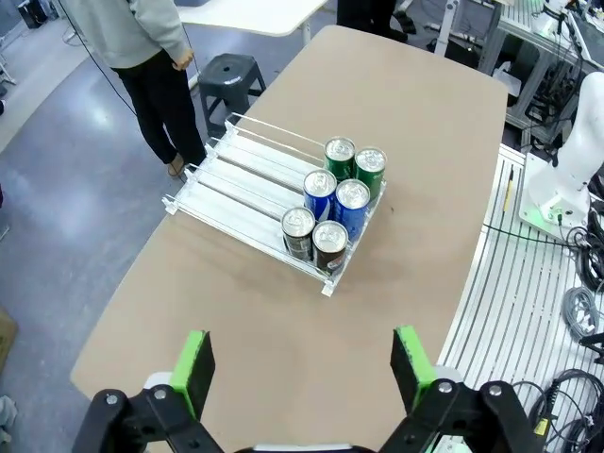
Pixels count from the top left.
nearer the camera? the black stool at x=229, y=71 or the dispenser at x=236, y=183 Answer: The dispenser is nearer the lens.
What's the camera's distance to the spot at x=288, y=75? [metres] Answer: Estimated at 0.83m.
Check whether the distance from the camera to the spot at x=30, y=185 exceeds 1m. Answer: yep
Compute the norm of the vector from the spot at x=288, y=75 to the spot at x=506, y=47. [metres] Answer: Roughly 1.90m in a straight line.
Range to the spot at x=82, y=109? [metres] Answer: Depth: 2.18m.
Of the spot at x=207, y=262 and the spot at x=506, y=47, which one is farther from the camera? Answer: I think the spot at x=506, y=47.
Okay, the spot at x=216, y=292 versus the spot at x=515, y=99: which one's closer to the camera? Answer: That's the spot at x=216, y=292.
